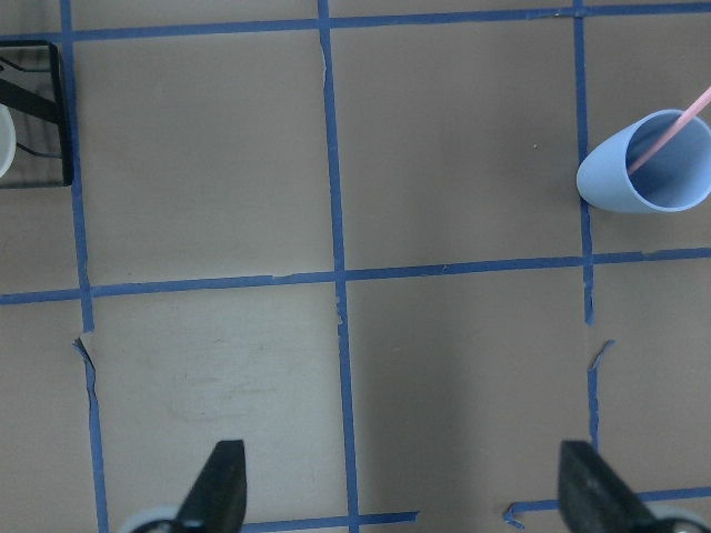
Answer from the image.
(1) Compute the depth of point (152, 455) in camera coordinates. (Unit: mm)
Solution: Roughly 494 mm from the viewpoint.
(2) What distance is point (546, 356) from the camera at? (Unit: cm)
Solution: I'd say 50.3 cm.
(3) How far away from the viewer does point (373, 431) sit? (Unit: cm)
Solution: 50.0 cm, roughly.
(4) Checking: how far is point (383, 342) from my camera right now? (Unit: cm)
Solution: It's about 49.7 cm away.
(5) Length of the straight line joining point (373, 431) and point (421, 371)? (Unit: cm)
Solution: Looks like 7.4 cm.
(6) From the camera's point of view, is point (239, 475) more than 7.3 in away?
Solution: no
